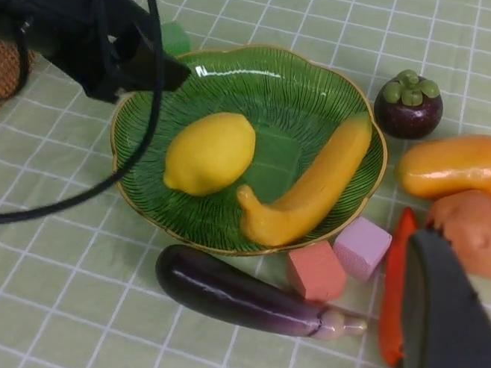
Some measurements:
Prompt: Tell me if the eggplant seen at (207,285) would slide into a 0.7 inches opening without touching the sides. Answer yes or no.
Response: no

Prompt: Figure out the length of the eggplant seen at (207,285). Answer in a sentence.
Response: The estimated length of the eggplant seen at (207,285) is 5.8 inches.

